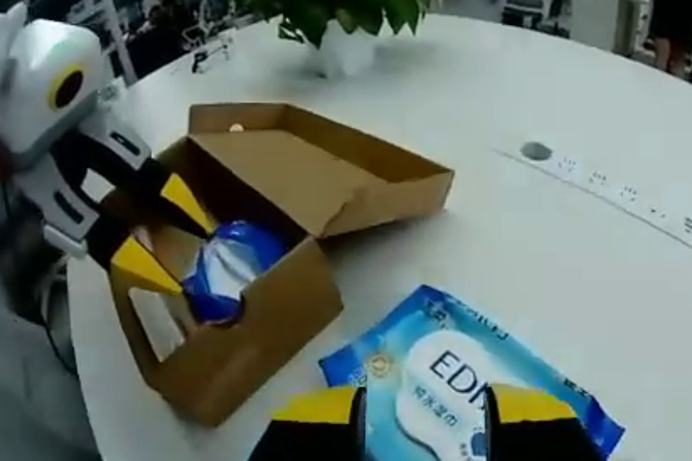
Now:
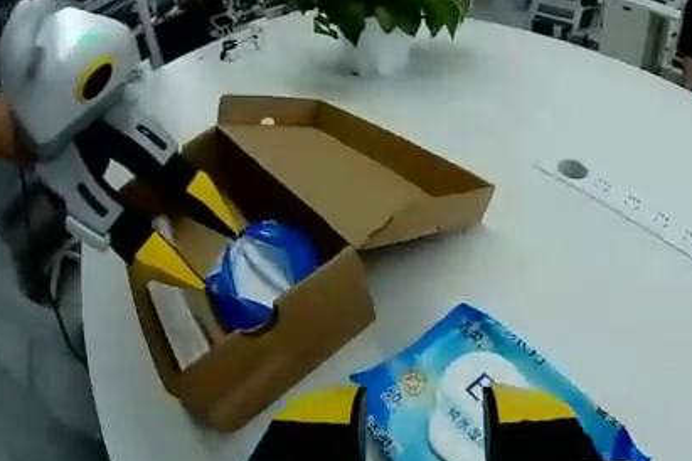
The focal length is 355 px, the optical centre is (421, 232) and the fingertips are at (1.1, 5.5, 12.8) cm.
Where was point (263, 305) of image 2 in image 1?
[232, 298]
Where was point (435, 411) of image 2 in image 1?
[401, 390]
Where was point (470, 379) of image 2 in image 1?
[434, 357]
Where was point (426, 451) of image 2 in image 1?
[395, 431]
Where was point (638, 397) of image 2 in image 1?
[611, 371]
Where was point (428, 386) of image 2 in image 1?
[394, 367]
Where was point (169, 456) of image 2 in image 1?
[157, 454]
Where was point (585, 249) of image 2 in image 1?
[548, 227]
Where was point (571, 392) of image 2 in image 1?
[536, 365]
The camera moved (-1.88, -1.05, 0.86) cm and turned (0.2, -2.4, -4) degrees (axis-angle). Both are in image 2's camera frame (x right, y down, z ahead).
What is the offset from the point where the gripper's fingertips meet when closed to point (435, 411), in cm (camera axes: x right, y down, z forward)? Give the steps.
Same point in image 1: (401, 390)
Lens distortion: too large to triangulate
Depth by eye ≈ 19.3 cm
Right of the camera ≈ 0.8 cm
Down from the camera ≈ 10.7 cm
Offset = (right, down, depth) - fingertips = (0.8, 10.7, 19.3) - (1.1, 5.5, 12.8) = (-0.3, 5.2, 6.5) cm
Between the fingers? no
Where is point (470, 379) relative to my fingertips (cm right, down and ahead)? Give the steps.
Same point in image 1: (434, 357)
Lens distortion: too large to triangulate
Depth by eye ≈ 20.6 cm
Right of the camera ≈ 3.0 cm
Down from the camera ≈ 9.1 cm
Offset = (right, down, depth) - fingertips = (3.0, 9.1, 20.6) - (1.1, 5.5, 12.8) = (1.9, 3.6, 7.8) cm
Between the fingers? no
